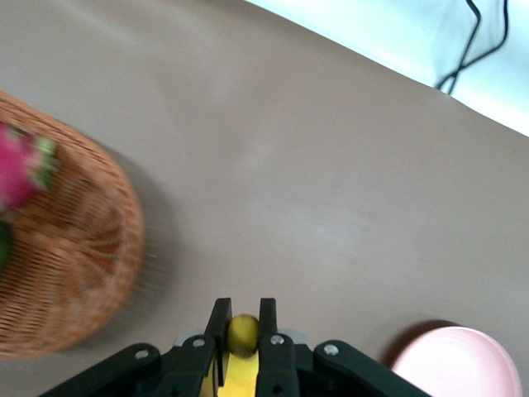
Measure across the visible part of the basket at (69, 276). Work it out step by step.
True span ≈ 22.0 cm
Opposite edges: (71, 129), (71, 344)
Span in the image = 344 − 129 = 215 px
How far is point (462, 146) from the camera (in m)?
0.467
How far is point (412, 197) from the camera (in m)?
0.453
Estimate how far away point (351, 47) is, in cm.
44.7
